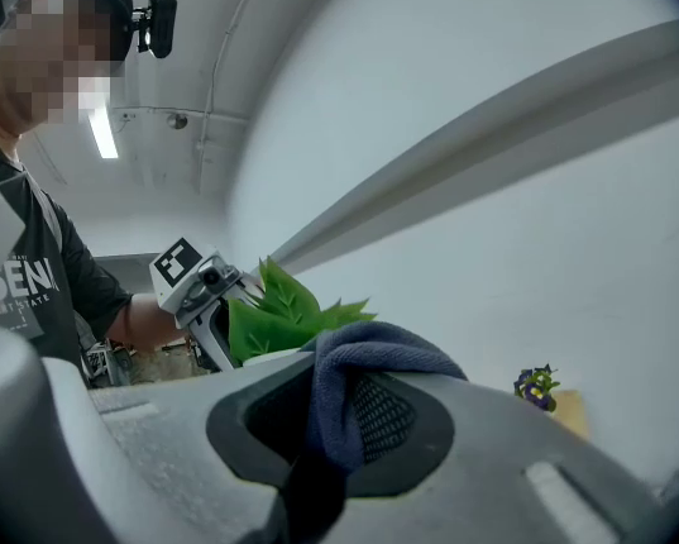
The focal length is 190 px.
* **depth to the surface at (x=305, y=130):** 0.773 meters
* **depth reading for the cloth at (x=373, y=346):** 0.083 meters
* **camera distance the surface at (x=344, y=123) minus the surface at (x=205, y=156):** -1.299 meters
